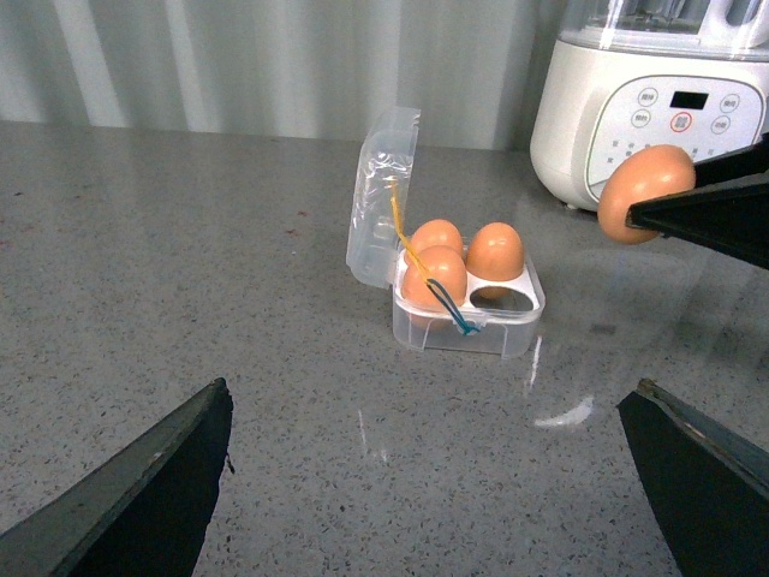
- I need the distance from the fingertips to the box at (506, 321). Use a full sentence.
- The box sits 21.3 centimetres from the gripper's fingertips.
